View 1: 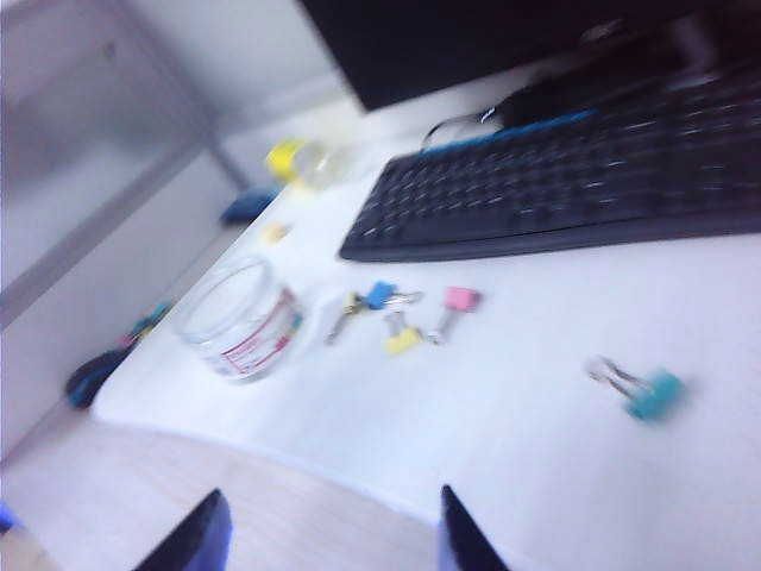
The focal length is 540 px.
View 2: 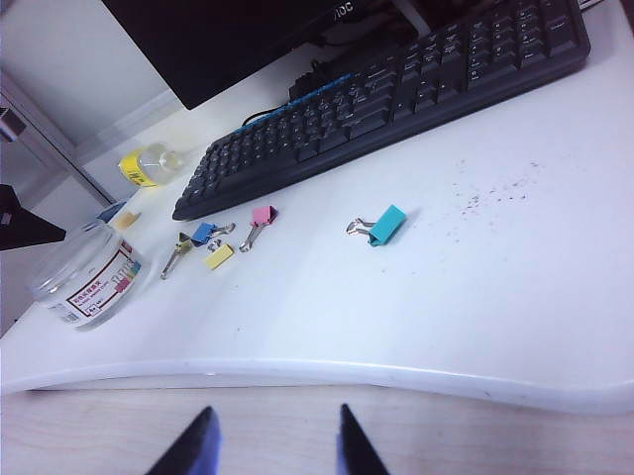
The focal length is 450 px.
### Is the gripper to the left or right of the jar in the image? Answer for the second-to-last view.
right

